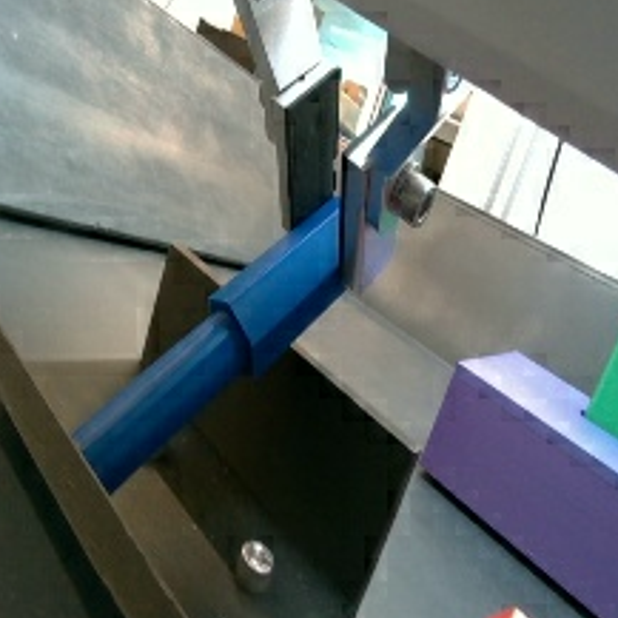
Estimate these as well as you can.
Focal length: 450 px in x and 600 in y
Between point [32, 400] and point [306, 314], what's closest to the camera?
point [32, 400]
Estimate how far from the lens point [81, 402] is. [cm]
15.1 cm
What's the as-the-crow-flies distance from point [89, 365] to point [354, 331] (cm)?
31.5 cm
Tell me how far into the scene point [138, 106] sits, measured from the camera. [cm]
38.5 cm
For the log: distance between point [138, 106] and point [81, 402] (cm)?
28.8 cm
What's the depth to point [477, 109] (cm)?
60.7 cm
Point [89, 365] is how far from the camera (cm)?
17.2 cm
